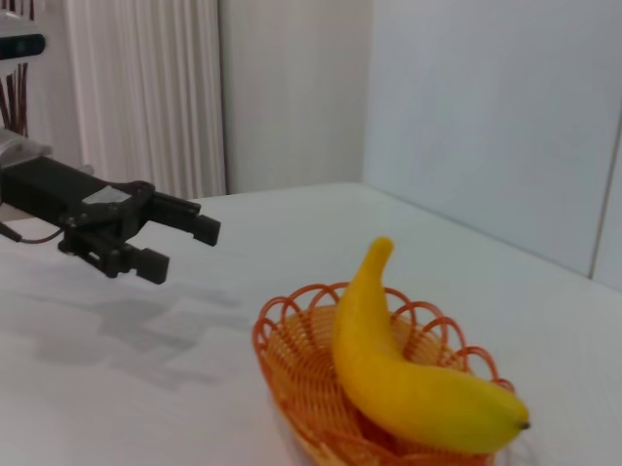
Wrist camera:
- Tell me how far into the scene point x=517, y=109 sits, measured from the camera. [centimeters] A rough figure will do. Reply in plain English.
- From the viewpoint of this photo, point x=517, y=109 is 62 centimeters away.
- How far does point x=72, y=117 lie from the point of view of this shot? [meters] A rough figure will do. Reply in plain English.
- From the lens, point x=72, y=117 is about 1.50 meters away.
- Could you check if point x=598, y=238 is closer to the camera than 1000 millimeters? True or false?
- True
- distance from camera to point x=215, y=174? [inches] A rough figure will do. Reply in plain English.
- The camera is separated from point x=215, y=174 by 62 inches.
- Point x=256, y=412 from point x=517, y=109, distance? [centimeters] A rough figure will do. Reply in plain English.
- Measured point to point, point x=256, y=412 and point x=517, y=109 are 43 centimeters apart.
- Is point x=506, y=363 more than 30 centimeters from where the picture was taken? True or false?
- True
